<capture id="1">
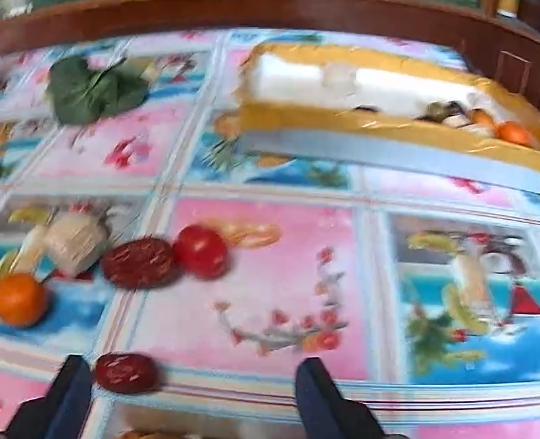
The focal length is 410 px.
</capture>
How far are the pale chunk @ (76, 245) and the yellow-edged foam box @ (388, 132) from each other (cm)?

About 23.0 cm.

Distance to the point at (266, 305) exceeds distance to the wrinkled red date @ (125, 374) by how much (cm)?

About 5.4 cm.

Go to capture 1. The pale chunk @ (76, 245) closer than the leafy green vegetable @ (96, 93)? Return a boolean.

True

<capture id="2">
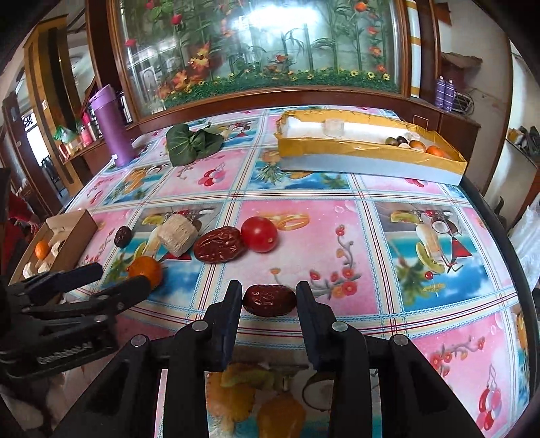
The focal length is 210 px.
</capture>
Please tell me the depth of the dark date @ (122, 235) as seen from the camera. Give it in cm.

About 20.4 cm.

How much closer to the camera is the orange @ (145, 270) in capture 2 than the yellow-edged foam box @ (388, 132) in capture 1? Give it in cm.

13.9 cm.

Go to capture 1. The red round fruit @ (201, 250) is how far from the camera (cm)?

About 21.5 cm.

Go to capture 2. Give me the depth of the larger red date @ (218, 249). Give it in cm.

About 16.5 cm.

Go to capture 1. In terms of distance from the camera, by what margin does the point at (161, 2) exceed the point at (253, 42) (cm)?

About 60.5 cm.

